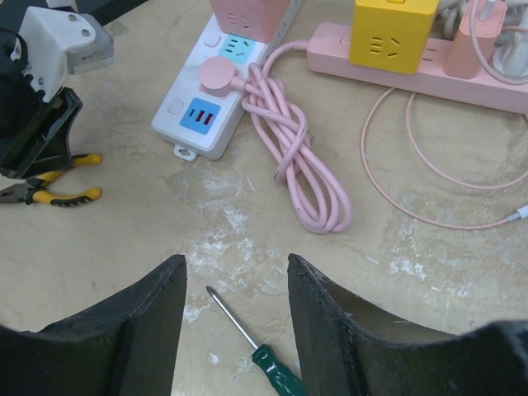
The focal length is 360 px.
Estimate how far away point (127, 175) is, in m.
0.401
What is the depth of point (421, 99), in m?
0.339
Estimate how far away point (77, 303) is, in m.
0.377
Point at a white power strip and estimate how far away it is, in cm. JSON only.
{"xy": [198, 117], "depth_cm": 36.3}
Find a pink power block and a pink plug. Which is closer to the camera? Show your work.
Pink power block: at (479, 91), depth ≈ 29.7 cm
Pink plug: at (219, 80), depth ≈ 34.7 cm
Depths: 29.7 < 34.7
Closer: pink power block
